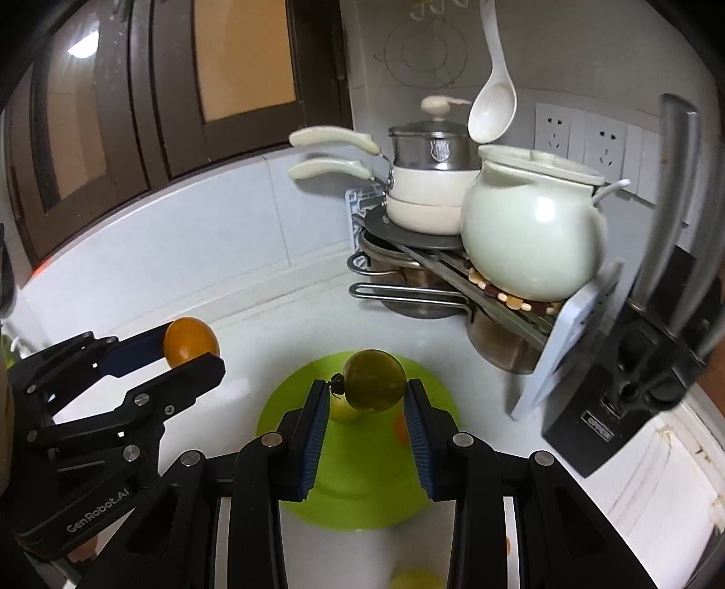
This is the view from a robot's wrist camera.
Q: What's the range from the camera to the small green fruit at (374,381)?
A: 107 millimeters
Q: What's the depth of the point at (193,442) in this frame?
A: 274 millimeters
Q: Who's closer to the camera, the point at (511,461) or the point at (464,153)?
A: The point at (511,461)
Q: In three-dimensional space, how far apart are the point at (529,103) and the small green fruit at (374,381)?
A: 433 millimeters
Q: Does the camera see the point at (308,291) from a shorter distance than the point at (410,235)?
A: No
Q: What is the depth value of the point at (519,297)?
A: 235 millimeters
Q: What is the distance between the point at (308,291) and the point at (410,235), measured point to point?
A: 236 millimeters
